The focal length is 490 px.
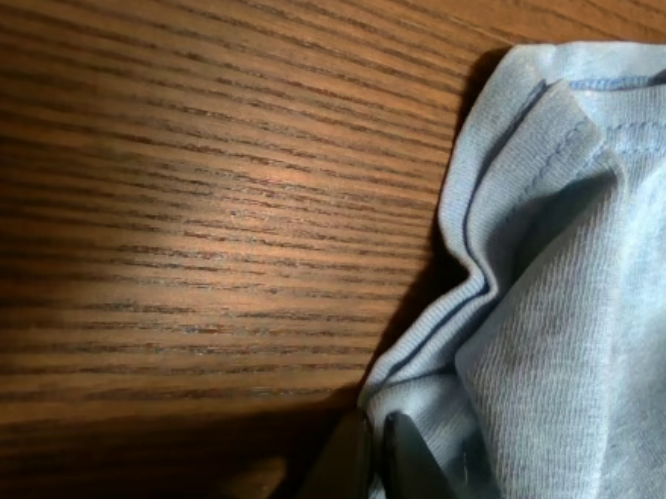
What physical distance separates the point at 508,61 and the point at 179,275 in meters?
0.078

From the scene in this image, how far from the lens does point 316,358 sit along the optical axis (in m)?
0.094

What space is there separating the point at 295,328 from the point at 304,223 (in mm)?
19

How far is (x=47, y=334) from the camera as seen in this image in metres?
0.077

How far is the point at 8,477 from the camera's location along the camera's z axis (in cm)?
7.6

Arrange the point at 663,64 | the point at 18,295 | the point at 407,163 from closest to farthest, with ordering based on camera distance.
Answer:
the point at 18,295 → the point at 407,163 → the point at 663,64

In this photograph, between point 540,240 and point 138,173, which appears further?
point 540,240

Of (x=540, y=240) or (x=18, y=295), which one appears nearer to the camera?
(x=18, y=295)

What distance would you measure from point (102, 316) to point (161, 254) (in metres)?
0.013

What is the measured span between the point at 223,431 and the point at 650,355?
0.109 meters

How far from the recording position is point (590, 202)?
0.098 m

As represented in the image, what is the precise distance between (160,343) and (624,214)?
92mm

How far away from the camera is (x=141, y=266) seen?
0.081 metres

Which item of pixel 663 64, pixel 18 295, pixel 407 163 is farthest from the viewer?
pixel 663 64

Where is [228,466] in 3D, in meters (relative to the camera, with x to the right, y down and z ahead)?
(-0.018, 0.039, 0.089)

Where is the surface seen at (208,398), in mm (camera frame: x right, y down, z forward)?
(-21, 26, 87)

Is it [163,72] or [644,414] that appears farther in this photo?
[644,414]

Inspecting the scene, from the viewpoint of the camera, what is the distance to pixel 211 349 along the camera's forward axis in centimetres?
8.6

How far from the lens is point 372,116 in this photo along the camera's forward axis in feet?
0.309

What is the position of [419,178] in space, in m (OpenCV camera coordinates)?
(0.018, -0.014, 0.099)

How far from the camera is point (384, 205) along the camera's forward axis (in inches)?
3.81

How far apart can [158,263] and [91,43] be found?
3.4cm

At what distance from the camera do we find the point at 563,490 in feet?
0.293
